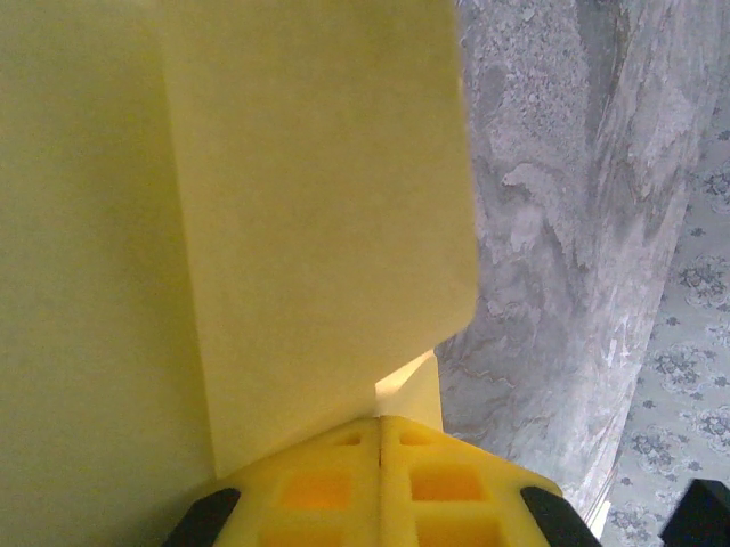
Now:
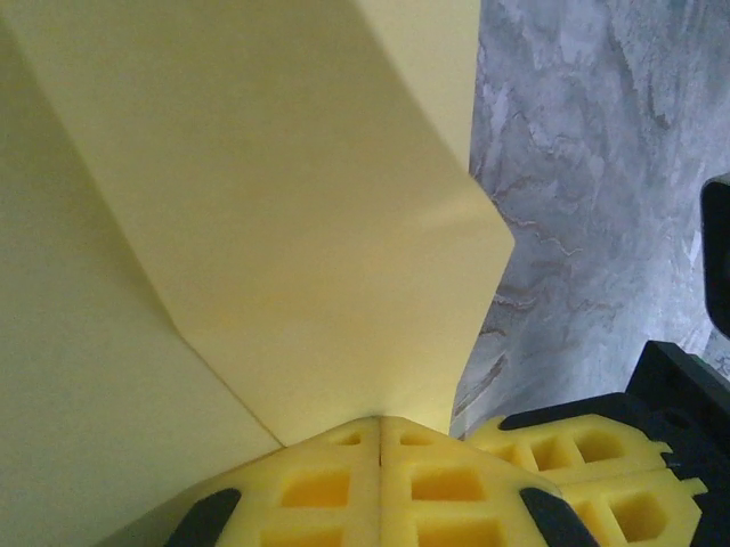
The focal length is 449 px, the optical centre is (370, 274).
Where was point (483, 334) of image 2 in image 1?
hidden
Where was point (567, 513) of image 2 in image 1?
on the gripper
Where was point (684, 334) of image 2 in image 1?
[605, 422]
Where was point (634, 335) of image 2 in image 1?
[564, 435]
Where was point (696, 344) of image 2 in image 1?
[616, 425]
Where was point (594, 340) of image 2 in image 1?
[532, 448]
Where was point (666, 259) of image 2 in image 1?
[589, 367]
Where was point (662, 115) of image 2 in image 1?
[583, 264]
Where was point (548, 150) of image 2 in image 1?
[500, 316]
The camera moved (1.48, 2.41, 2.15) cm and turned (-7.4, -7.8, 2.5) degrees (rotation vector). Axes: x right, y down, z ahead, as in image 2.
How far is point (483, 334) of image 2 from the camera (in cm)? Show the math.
In image 1: hidden, so can't triangulate
Depth ≈ 11.6 cm
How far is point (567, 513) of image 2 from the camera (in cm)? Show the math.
In image 1: it moves with the camera, so can't triangulate
Depth ≈ 5.7 cm
